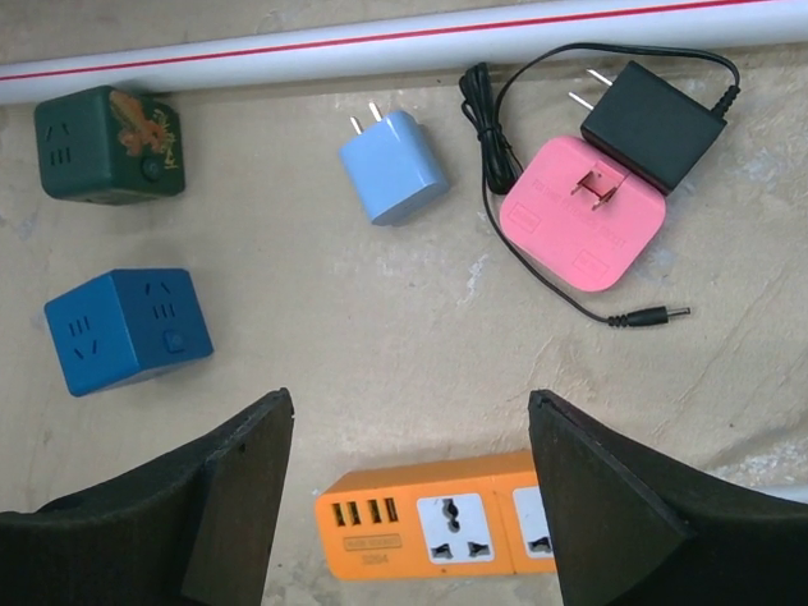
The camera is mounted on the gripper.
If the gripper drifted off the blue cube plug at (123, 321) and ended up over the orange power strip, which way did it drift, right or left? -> right
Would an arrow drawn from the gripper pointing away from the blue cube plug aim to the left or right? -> right
